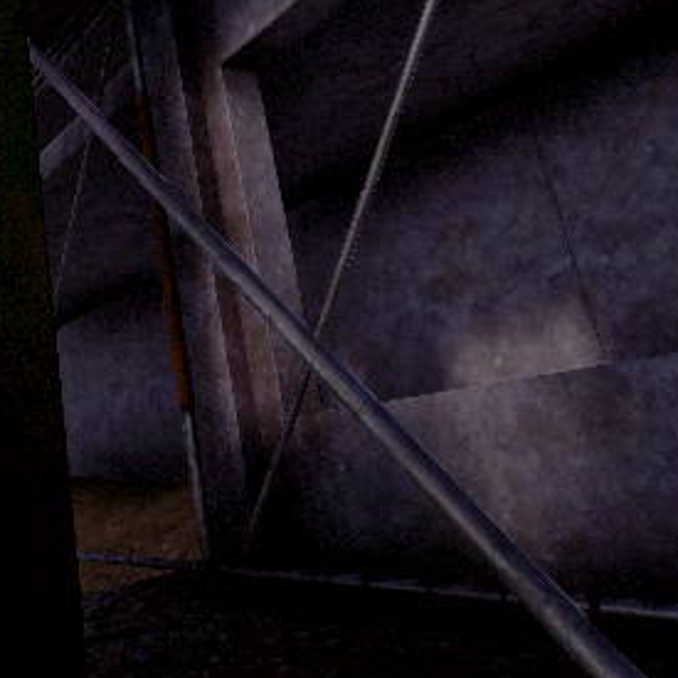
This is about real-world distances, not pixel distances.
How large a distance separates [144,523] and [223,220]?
24.1 ft

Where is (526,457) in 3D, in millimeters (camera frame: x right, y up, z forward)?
(693, -429, 3520)

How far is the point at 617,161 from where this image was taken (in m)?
7.40

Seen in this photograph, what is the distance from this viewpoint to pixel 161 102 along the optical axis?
510 cm

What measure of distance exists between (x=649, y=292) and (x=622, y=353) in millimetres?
593

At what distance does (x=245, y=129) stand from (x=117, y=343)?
34.7 feet

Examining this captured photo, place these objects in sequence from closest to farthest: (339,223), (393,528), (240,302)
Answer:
1. (393,528)
2. (240,302)
3. (339,223)

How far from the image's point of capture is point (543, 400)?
135 inches

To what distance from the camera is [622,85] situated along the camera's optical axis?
7265mm

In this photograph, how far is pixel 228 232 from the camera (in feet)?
16.1

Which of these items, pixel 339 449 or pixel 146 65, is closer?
pixel 339 449

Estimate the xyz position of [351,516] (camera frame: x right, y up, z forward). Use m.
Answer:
(0.02, -0.85, 4.30)

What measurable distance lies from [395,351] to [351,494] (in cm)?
531

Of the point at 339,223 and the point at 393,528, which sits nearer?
the point at 393,528

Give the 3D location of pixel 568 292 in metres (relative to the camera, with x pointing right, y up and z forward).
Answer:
(2.01, 0.50, 7.91)

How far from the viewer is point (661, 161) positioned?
7.14 m

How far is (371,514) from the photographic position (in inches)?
165

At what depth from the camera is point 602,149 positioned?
24.5 ft

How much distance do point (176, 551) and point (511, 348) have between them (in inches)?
166

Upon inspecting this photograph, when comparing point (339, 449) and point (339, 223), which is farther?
point (339, 223)

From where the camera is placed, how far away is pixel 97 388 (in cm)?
1542

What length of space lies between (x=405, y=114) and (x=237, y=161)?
351 cm

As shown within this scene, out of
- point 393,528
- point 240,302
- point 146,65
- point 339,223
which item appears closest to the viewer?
point 393,528
